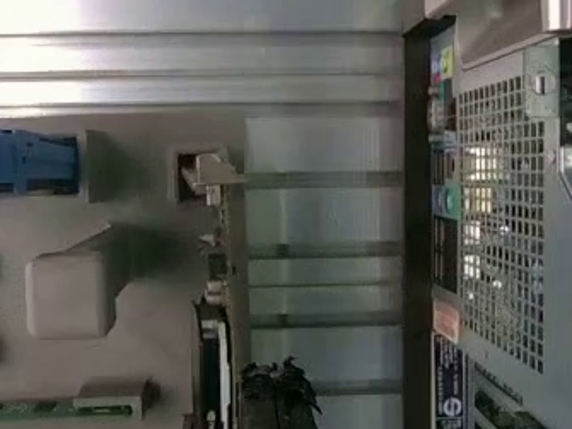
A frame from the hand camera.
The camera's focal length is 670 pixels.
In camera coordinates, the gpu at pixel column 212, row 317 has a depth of 30.9 cm.
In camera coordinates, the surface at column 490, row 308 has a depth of 29.8 cm.
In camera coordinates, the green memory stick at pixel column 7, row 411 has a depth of 35.0 cm.
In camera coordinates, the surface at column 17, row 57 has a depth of 36.1 cm.
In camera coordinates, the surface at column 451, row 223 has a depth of 34.3 cm.
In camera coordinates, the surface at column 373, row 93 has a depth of 38.1 cm.
